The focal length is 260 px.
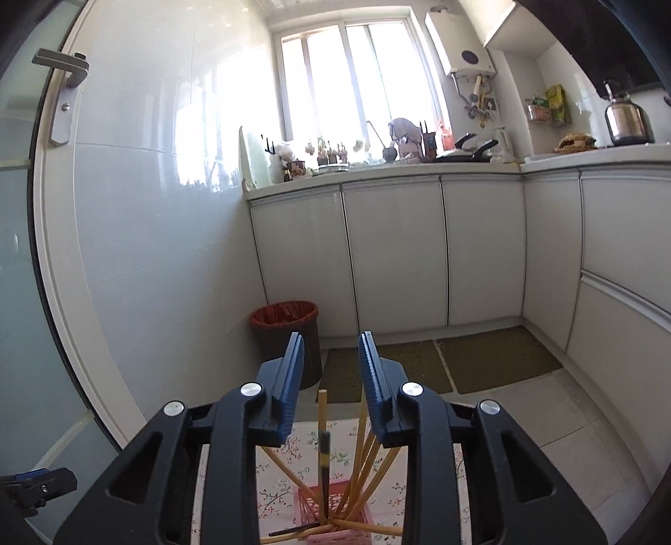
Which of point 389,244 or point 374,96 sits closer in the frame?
point 389,244

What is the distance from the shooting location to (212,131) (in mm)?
755

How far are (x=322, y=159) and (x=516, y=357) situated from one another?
4.909 feet

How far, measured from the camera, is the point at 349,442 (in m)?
0.370

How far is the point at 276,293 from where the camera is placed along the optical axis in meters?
1.132

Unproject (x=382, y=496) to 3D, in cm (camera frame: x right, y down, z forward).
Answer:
(7.2, 31.1, 26.3)

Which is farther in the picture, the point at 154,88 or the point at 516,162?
the point at 516,162

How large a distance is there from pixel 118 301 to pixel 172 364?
0.731 ft

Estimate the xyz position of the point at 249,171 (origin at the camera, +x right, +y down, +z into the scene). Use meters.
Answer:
(-0.349, -0.453, 1.003)

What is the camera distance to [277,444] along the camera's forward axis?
2.62 inches

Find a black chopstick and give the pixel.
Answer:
[324, 465]

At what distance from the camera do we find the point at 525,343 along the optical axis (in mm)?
886

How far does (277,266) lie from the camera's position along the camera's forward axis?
109.6 cm

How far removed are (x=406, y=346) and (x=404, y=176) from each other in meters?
0.731

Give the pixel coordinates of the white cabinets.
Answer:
[399, 252]

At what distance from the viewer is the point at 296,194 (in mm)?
997

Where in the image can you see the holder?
[331, 509]

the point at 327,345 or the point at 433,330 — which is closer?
the point at 433,330

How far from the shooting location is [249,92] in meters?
1.032

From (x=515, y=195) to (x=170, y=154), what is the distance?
1.264 m
